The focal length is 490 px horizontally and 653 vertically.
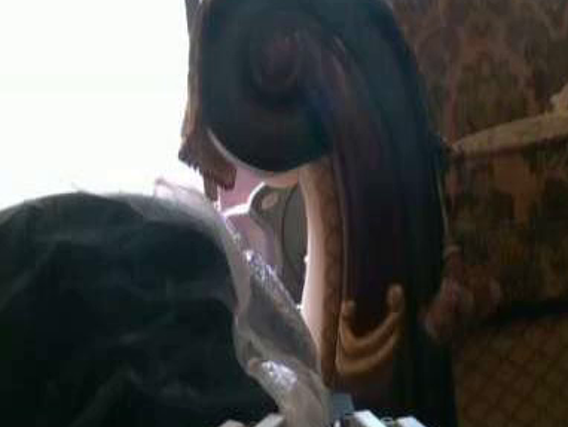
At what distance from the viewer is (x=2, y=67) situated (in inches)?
124.96

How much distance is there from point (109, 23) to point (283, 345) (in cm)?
347.4

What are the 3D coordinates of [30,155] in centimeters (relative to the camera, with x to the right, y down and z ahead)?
(-164.9, -28.0, 314.2)

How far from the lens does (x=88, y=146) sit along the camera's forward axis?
10.519 ft

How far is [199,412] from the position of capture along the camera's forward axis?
21.7 cm

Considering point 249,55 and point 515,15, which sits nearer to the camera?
point 249,55

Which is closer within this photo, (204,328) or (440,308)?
(204,328)

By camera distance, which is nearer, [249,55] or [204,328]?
[204,328]

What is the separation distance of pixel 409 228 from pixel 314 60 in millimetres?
208

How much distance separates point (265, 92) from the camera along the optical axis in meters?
0.64

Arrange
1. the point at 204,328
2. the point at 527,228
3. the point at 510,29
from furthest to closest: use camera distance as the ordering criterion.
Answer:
the point at 510,29 > the point at 527,228 > the point at 204,328

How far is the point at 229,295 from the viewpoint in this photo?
232 millimetres

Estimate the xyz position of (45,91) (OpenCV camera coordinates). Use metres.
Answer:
(-1.549, -0.590, 3.154)

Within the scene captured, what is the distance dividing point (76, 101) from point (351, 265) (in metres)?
2.95

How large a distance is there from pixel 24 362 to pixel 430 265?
0.52 m

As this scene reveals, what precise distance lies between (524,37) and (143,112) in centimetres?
267.2

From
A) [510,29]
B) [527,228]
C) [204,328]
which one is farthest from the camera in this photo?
[510,29]

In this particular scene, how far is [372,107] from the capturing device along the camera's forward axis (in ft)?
2.12

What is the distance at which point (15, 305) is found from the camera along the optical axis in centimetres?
21.4

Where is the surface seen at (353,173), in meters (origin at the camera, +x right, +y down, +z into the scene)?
(0.092, -0.039, 0.655)

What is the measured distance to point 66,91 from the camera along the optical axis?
314.5 centimetres

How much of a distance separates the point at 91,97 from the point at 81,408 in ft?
11.19

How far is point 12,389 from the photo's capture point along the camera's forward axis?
8.22 inches
